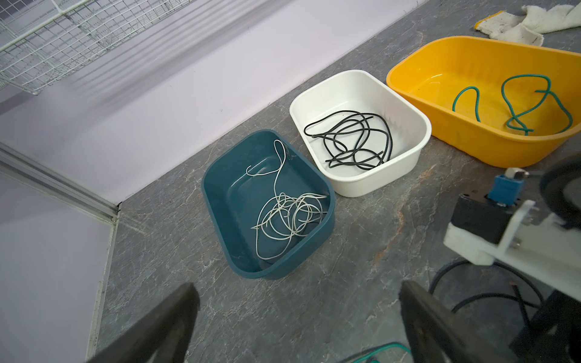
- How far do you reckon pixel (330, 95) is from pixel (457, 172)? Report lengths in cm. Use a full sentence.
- Taking depth into account, pixel (330, 95) and pixel (457, 172) are 26.6 centimetres apart.
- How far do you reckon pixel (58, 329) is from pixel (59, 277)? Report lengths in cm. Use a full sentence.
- Taking depth into account, pixel (58, 329) and pixel (59, 277) are 9.1 centimetres apart.
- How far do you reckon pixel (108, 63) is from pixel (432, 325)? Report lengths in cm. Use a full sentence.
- Taking depth into account, pixel (108, 63) and pixel (432, 325) are 61.3 centimetres apart.
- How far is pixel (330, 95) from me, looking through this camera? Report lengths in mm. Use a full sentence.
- Pixel (330, 95) lies at roughly 439 millimetres from the camera.
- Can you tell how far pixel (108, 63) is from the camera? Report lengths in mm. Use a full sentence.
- The camera is separated from pixel (108, 63) by 417 millimetres.
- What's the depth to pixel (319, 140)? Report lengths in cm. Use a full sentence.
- Measured from the camera, pixel (319, 140) is 41.5 centimetres away.
